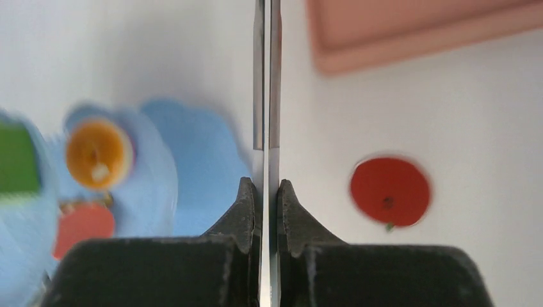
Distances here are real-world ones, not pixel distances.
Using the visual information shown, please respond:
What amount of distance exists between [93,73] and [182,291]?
1.697ft

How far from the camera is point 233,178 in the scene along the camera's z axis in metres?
0.353

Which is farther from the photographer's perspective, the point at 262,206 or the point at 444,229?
the point at 444,229

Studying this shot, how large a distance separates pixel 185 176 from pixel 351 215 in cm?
22.3

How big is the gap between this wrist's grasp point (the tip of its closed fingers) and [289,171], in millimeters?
188

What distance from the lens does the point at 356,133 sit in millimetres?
315

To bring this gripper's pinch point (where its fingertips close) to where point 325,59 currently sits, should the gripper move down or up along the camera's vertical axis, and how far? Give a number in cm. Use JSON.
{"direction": "up", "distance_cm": 12.3}

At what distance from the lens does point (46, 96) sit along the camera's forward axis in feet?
1.543

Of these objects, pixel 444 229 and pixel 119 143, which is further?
pixel 444 229

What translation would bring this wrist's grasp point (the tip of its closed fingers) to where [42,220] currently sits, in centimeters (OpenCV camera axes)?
(-15.2, 2.8, 3.1)

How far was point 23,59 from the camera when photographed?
492 mm

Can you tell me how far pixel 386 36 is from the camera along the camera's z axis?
29.2cm

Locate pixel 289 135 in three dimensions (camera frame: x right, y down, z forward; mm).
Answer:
(19, -22, 339)

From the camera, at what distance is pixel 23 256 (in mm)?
182

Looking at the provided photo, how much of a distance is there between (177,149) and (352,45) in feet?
0.852

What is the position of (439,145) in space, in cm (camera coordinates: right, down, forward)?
(17.5, -0.9, 28.9)

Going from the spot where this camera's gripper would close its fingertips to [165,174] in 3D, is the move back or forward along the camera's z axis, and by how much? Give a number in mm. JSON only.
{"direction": "forward", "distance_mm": 112}

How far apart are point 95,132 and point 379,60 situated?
0.303 meters

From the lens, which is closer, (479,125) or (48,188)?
(48,188)

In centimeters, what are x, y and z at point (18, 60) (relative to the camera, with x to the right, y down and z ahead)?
(-46.1, -16.9, 49.5)

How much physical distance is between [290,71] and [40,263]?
0.295 m

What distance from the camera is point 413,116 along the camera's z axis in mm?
298

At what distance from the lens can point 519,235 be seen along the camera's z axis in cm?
26.5

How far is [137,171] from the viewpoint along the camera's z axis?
27.3cm

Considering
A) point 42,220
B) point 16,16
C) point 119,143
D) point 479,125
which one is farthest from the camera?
point 16,16

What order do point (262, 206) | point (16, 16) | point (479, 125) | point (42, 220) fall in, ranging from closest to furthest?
point (262, 206) < point (42, 220) < point (479, 125) < point (16, 16)

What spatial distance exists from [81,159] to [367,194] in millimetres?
294
